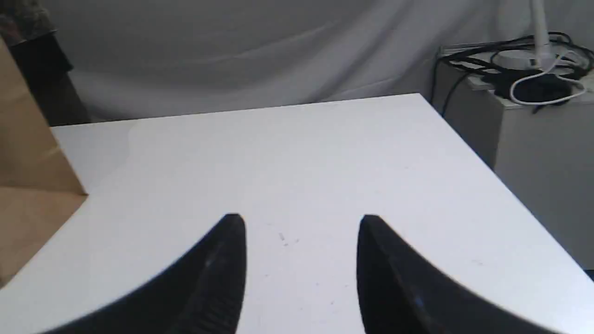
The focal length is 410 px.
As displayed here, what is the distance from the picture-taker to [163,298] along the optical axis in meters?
0.071

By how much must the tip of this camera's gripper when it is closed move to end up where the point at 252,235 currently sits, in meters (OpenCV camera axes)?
(-0.045, 0.047, 0.270)

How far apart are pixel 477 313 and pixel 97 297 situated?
13.15 inches

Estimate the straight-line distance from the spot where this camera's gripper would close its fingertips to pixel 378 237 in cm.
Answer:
2.8

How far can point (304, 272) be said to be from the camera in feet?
1.141

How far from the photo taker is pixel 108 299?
329 mm

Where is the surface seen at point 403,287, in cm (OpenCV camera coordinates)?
(2.0, 2.4, 7.8)

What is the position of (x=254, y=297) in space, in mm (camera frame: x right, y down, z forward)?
(-34, 110, 327)

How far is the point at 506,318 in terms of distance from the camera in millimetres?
67

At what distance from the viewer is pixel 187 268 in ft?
0.277

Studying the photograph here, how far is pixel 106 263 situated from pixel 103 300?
4.3 cm

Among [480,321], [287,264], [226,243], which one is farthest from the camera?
[287,264]

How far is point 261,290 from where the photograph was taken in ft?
1.094

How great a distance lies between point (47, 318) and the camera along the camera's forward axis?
1.029ft

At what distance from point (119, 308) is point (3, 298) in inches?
13.65

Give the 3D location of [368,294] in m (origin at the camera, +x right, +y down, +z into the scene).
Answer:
(0.018, 0.035, 0.105)

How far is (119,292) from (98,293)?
1.6cm

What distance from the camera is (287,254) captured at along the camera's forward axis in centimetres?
36.7

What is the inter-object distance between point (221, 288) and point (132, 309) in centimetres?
2.4

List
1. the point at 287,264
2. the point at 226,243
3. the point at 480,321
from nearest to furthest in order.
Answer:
the point at 480,321 < the point at 226,243 < the point at 287,264

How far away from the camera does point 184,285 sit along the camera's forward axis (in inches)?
3.03

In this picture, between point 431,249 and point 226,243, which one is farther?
point 431,249

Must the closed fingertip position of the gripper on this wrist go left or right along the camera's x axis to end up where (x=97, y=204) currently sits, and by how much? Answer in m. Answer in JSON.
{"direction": "left", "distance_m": 0.213}

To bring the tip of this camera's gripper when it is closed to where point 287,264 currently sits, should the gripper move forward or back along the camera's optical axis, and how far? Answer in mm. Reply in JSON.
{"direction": "forward", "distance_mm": 236}

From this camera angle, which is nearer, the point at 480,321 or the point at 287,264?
the point at 480,321

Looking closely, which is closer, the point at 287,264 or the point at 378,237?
the point at 378,237

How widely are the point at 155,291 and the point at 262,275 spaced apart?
28.3cm
